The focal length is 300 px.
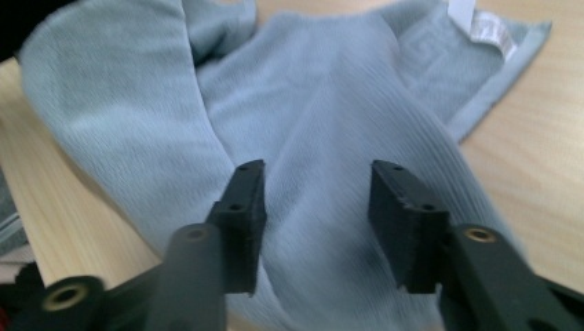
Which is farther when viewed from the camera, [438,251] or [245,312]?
[245,312]

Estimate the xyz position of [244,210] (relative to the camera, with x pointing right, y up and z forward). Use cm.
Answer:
(-1.2, -1.1, 7.5)

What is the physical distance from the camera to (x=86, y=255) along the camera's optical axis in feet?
0.68

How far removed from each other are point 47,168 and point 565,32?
46.5cm

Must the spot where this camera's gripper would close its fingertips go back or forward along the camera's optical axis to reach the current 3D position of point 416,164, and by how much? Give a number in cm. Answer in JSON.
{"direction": "forward", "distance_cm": 3.3}

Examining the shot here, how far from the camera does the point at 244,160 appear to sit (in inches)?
8.59

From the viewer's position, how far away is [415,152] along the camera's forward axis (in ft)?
0.49

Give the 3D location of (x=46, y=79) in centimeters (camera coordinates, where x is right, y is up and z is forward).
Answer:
(-16.8, 5.9, 20.4)

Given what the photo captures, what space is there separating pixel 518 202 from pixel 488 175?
0.071 feet

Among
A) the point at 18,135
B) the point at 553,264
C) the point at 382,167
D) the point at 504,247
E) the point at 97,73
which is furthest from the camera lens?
the point at 18,135

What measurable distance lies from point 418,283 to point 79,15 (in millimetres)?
278

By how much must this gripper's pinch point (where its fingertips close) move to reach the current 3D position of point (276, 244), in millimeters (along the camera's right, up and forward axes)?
(-17, -37, 52)

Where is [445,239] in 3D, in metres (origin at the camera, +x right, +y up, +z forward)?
(0.037, -0.018, 0.071)

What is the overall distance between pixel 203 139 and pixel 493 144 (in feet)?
0.65

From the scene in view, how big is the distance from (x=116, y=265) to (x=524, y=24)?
14.76 inches

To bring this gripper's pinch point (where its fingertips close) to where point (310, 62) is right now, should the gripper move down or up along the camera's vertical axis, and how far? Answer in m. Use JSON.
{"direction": "up", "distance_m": 0.095}

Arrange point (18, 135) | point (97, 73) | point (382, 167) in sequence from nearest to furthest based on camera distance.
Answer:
1. point (382, 167)
2. point (97, 73)
3. point (18, 135)

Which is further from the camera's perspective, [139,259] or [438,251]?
[139,259]

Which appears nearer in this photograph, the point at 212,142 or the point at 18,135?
the point at 212,142

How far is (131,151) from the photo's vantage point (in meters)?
0.19

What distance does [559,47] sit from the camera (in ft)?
0.77

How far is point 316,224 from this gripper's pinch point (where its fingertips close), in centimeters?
6.0

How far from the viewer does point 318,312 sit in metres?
0.14

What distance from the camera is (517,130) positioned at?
198mm

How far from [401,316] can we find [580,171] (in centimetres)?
14.1

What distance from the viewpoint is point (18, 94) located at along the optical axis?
0.37 m

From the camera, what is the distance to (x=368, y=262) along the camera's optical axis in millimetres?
143
